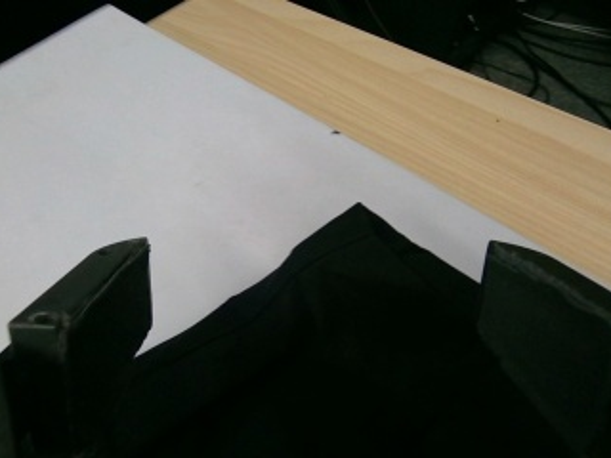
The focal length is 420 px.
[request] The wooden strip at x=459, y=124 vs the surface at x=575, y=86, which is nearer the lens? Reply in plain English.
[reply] The wooden strip at x=459, y=124 and the surface at x=575, y=86 differ in depth, and the closer of them is the wooden strip at x=459, y=124.
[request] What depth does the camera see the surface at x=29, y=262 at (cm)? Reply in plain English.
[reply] The surface at x=29, y=262 sits 16.2 cm from the camera.
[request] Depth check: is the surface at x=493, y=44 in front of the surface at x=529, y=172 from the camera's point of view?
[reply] no
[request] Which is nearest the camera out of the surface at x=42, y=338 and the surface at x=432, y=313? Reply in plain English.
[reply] Measured from the camera, the closer of the surface at x=42, y=338 and the surface at x=432, y=313 is the surface at x=42, y=338.
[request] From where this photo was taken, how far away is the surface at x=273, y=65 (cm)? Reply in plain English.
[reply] The camera is separated from the surface at x=273, y=65 by 25.8 cm.
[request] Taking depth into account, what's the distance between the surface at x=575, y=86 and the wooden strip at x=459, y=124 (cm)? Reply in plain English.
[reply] The direct distance between the surface at x=575, y=86 and the wooden strip at x=459, y=124 works out to 119.4 cm.
